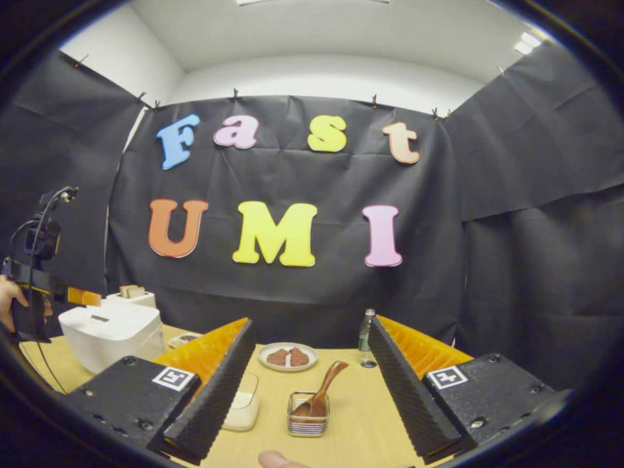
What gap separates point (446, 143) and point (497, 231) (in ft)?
2.261

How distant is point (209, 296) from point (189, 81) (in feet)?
6.872

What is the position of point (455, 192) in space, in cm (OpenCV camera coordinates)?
(77.1, -25.3, 102.2)

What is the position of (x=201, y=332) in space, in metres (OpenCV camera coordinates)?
(-0.495, 0.508, 0.846)

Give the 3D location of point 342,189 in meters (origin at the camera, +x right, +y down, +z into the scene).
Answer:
(0.143, -0.236, 1.031)

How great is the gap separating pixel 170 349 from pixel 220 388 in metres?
0.756

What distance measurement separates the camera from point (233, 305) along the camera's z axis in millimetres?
884

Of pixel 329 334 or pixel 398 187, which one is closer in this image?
pixel 329 334

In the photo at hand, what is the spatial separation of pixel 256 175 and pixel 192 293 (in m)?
0.680

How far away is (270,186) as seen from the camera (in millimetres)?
1008

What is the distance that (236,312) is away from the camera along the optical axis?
2.883 ft

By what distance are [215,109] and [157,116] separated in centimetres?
42.3

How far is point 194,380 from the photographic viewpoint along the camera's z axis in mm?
62

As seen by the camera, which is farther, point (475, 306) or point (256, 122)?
point (256, 122)

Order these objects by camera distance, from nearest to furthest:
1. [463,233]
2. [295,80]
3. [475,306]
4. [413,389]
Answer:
[413,389] < [475,306] < [463,233] < [295,80]

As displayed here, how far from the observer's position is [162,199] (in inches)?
37.25

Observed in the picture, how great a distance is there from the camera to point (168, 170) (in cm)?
97.3

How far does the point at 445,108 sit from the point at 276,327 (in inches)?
81.43

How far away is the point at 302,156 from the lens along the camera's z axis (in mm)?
1042

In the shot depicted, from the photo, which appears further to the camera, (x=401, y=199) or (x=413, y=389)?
(x=401, y=199)

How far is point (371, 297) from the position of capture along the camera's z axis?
36.86 inches

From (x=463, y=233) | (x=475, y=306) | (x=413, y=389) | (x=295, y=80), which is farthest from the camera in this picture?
(x=295, y=80)

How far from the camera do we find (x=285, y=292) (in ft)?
2.994
